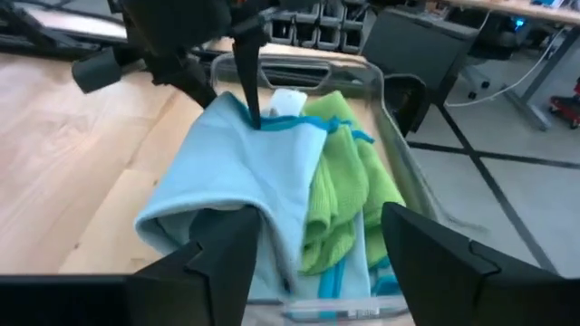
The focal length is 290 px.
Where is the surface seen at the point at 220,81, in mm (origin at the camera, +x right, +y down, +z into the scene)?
(-109, -130, 455)

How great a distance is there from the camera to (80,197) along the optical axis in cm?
27.3

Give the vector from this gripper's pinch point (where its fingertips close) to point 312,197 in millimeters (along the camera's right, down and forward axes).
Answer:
(4, 5, 98)

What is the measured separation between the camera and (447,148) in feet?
6.418

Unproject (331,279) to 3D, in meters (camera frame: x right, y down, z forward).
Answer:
(0.028, 0.080, 0.205)

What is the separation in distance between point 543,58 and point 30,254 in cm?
345.5

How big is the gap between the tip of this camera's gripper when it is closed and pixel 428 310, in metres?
0.046

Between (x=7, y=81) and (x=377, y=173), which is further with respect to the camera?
(x=7, y=81)

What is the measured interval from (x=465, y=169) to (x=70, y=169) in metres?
2.000

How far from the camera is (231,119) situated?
0.238 metres

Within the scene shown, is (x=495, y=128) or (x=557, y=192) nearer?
(x=557, y=192)

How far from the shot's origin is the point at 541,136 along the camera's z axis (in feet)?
7.321

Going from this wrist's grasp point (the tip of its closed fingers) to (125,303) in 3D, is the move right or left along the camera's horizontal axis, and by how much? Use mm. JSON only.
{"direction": "left", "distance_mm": 31}

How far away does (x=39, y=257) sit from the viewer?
22.7 cm

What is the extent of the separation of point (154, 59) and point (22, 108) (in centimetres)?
27.7

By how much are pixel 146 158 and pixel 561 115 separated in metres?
3.265

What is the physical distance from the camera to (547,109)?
250.6 centimetres

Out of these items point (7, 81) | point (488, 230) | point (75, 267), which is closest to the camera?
point (75, 267)

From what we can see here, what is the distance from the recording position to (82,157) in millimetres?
311

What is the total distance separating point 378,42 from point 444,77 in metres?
0.430

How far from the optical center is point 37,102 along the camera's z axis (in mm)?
368

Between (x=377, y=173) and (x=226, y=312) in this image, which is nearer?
(x=226, y=312)

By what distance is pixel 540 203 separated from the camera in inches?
66.10

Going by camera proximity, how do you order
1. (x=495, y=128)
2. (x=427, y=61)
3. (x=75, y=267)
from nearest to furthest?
(x=75, y=267) < (x=427, y=61) < (x=495, y=128)

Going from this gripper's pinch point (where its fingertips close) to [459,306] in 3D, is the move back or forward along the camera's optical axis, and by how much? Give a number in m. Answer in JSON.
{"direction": "back", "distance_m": 0.045}

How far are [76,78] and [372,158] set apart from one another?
9.16 inches

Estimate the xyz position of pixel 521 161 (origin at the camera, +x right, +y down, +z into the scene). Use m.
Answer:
(1.554, -0.022, 1.963)
